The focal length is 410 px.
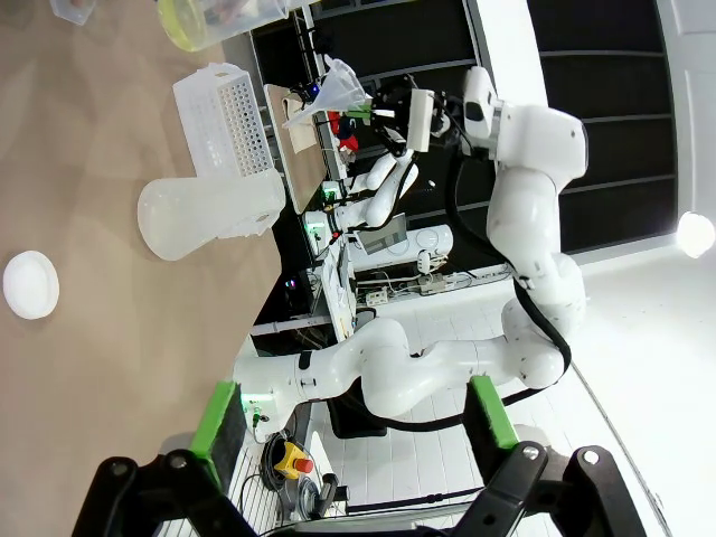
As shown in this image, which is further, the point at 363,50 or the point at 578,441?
the point at 363,50

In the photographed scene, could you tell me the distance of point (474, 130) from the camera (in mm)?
486

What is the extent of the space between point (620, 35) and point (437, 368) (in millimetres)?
5264

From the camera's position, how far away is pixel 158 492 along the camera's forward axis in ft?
0.286

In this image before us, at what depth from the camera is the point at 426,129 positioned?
45.4 cm

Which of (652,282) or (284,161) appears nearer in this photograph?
(284,161)

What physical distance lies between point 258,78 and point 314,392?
4.318 meters

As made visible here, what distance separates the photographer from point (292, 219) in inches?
73.41

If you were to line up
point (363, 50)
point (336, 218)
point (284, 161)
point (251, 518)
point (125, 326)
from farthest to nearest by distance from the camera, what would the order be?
point (363, 50) > point (336, 218) > point (284, 161) > point (251, 518) > point (125, 326)

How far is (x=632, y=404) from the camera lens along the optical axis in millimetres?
2693

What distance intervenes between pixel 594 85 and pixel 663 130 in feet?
4.506

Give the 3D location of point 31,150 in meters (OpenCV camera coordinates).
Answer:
(-0.281, -0.108, 0.257)

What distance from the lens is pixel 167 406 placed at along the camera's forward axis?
40.8 centimetres

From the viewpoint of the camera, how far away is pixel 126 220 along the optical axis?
40.0 centimetres

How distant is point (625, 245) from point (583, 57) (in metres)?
2.568

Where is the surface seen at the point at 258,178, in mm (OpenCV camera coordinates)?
(-107, -106, 425)

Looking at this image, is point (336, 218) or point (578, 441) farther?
point (578, 441)

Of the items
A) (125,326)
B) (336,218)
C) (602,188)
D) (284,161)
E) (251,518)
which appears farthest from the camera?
(602,188)

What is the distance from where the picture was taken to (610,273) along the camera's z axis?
4.449 m

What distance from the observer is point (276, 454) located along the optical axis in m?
0.943

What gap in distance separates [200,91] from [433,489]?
9.166 ft

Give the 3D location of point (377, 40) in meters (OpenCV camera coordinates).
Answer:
(0.226, -2.560, 3.906)

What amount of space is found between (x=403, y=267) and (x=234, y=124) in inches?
172.98
